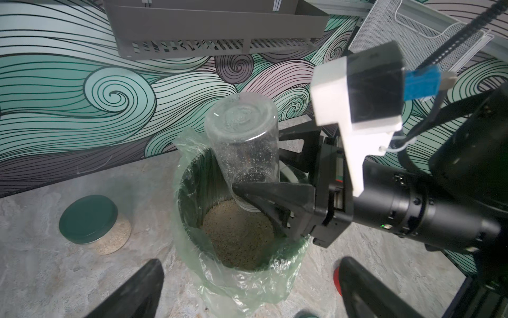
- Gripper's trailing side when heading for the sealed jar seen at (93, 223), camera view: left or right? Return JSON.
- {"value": "right"}
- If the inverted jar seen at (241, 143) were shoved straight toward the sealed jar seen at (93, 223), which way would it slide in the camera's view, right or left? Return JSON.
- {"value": "left"}
